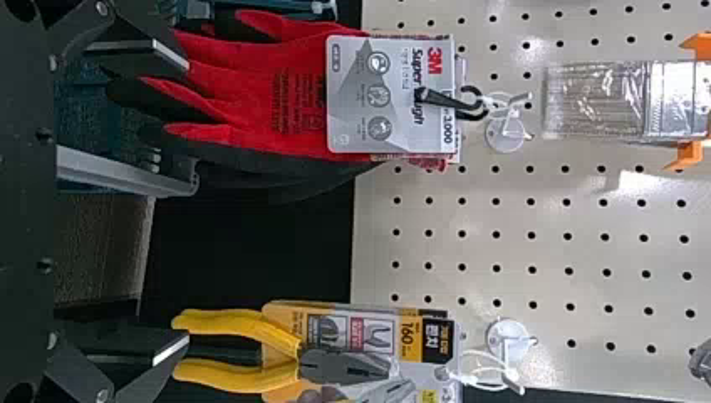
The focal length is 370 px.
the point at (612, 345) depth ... 28.1 centimetres
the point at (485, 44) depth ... 32.5 centimetres
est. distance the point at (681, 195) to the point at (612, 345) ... 12.9 centimetres
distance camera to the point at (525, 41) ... 31.9 centimetres
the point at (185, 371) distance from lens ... 24.9 centimetres
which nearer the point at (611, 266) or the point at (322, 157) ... The point at (322, 157)
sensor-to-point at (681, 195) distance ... 28.3 centimetres
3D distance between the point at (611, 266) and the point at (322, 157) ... 24.2 centimetres
